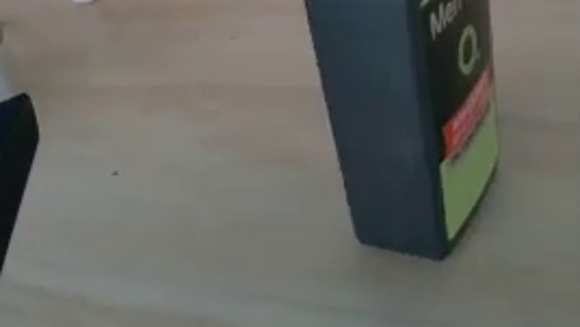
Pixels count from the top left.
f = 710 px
how far is the spot at pixel x=332, y=282 from the spot at pixel x=384, y=9 in real life
Measure in centimetres. Roughly is fine. Spell it out. -> ten centimetres
camera to the spot at pixel x=427, y=317 distance pls
Measure in centimetres. Roughly is fine. Spell it out. -> twenty-three centimetres
Which sits further from the lens, the spot at pixel x=332, y=282 or the spot at pixel x=137, y=7? -> the spot at pixel x=137, y=7
whether the spot at pixel x=42, y=174 is farther from the viewer than the spot at pixel x=338, y=5
(Y/N) -> Y
Does the spot at pixel x=384, y=9 sit beyond the 50 centimetres mark from the camera? (Y/N) -> N
Tell me the distance from the camera to the spot at pixel x=293, y=48. Measure in centimetres. Roughly is fine. Spell it out. -> forty centimetres
